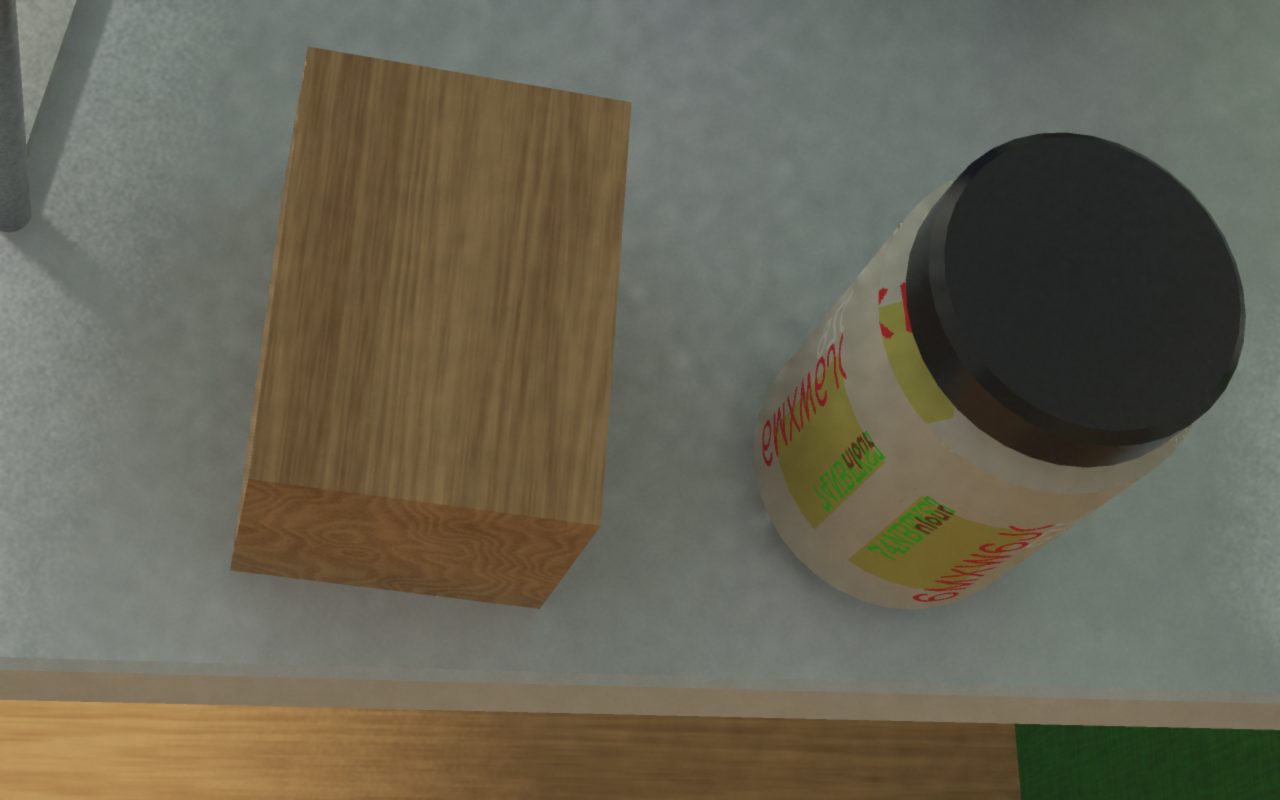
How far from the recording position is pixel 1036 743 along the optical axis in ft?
4.504

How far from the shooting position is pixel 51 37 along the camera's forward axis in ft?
1.426

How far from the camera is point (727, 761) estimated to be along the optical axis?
1354 mm

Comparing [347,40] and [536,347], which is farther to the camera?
[347,40]

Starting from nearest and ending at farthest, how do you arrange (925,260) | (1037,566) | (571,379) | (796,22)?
1. (925,260)
2. (571,379)
3. (1037,566)
4. (796,22)

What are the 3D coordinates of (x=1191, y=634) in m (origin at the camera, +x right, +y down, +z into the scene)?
(0.118, 0.050, 0.454)

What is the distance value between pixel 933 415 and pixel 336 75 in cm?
12.5

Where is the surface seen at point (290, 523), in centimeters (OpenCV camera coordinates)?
(-6.2, 2.2, 38.1)

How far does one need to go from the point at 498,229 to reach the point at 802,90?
118 mm

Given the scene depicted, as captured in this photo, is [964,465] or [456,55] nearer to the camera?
[964,465]

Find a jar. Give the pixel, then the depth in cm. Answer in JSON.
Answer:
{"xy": [999, 371], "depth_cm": 34.6}

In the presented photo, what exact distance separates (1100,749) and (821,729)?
0.186 meters

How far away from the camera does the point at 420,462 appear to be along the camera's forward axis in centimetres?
36.7

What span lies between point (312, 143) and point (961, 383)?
0.408ft

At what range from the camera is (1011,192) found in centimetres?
35.9

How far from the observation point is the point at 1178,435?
1.220ft

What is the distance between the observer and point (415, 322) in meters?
0.376

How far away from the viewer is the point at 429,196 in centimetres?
38.5
